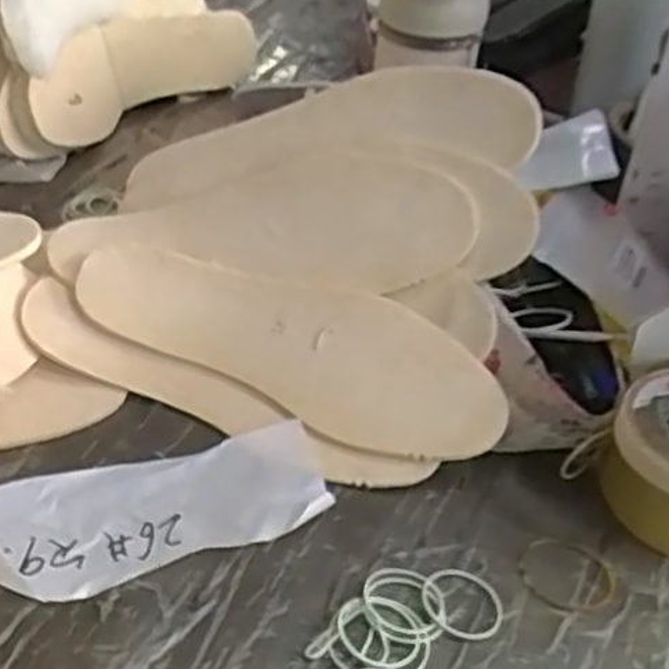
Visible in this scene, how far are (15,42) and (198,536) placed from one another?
0.397 m

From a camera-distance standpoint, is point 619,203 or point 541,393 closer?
point 541,393

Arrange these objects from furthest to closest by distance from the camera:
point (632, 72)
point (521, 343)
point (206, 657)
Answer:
point (632, 72), point (521, 343), point (206, 657)

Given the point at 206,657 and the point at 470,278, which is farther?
the point at 470,278

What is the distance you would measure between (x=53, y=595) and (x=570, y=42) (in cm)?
62.9

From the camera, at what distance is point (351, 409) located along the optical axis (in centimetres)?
53.2

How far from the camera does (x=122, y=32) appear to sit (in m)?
0.822

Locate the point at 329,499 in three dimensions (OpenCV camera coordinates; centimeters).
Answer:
(-0.3, 9.2, 48.7)

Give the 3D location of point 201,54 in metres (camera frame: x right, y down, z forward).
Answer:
(-0.127, -0.261, 0.848)

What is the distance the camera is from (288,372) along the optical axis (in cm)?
54.6

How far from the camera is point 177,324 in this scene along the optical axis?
557 mm

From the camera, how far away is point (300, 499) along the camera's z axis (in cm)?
48.4

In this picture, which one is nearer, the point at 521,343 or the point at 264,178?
the point at 521,343

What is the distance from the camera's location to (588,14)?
797mm

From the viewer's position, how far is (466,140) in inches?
22.31

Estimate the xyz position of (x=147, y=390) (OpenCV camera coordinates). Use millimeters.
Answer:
(-118, 35, 548)

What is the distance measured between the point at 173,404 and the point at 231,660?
18.2 centimetres

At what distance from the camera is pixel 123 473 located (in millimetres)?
497

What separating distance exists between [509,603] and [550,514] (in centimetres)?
6.9

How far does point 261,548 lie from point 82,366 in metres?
0.174

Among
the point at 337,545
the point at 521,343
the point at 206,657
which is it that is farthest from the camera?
the point at 521,343

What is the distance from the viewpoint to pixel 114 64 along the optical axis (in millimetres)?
835

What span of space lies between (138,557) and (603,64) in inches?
26.66
